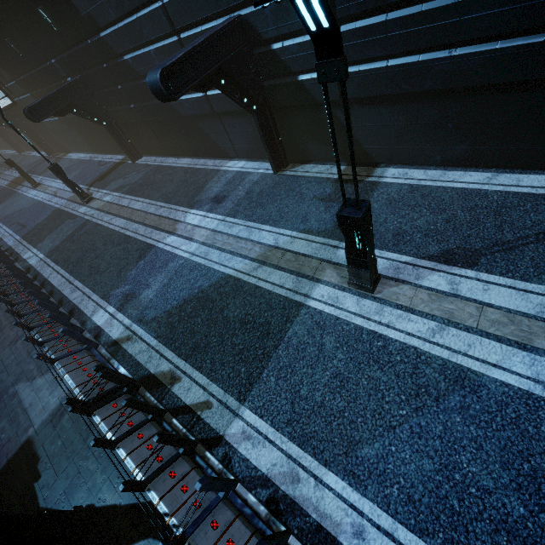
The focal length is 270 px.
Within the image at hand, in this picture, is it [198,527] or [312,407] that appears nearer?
[198,527]

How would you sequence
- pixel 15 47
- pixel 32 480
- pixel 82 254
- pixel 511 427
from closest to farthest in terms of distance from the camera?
pixel 511 427, pixel 32 480, pixel 82 254, pixel 15 47

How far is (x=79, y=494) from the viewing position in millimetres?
6035

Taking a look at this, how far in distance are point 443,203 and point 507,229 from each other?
1.65 m

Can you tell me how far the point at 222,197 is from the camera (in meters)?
11.7

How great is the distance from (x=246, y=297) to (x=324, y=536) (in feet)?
17.1

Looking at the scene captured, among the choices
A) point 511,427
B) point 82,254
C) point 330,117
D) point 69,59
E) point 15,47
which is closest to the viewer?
point 330,117

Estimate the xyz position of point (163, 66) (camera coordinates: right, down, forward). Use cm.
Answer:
(-266, -503, 667)

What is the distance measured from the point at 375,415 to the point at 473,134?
7.57 m

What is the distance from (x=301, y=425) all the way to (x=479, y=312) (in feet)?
14.0

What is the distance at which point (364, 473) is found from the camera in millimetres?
4637

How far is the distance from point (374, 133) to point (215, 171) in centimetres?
773

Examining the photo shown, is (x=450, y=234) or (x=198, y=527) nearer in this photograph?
(x=198, y=527)

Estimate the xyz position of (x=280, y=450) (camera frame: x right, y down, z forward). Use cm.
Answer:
(16, 342, 525)

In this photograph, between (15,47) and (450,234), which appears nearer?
(450,234)

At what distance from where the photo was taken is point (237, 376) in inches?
255

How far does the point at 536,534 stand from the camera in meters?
3.66

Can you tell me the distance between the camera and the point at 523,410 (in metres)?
4.44

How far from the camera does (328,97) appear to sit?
3656 millimetres

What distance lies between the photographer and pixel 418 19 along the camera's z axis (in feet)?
19.7

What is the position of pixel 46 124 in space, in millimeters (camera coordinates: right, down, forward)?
(-19640, -12835, 23672)

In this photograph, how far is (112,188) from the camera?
16703 millimetres

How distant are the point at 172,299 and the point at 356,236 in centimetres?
613
